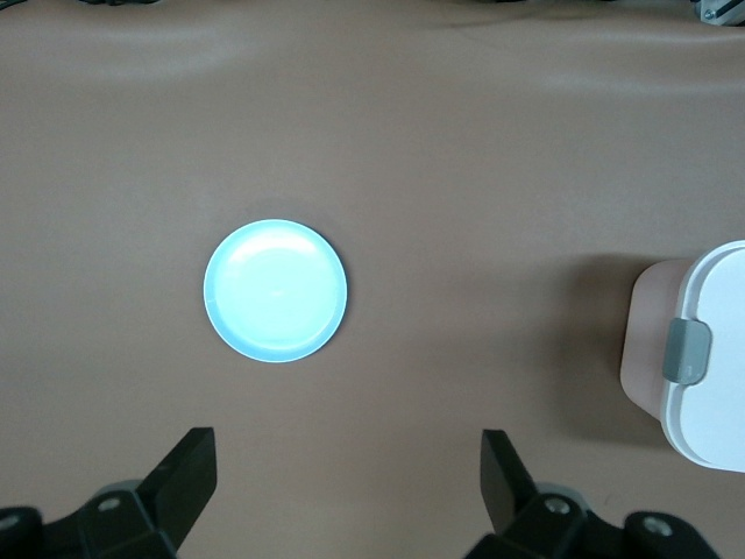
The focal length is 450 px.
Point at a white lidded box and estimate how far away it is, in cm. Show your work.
Position in the image: (709, 349)
Endpoints: (682, 260), (682, 454)
Apparent size = 454 - 260 = 194 px
True size ~ 21.1 cm
Distance = focal length * true size / apparent size = 450 * 21.1 / 194 = 48.9 cm
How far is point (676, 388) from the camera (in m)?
0.458
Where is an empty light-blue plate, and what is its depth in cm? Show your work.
Position in the image: (276, 291)
Endpoints: (204, 291), (347, 291)
Apparent size = 347 - 204 = 143 px
True size ~ 18.6 cm
Distance = focal length * true size / apparent size = 450 * 18.6 / 143 = 58.5 cm
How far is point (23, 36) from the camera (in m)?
0.578
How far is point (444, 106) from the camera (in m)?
0.584
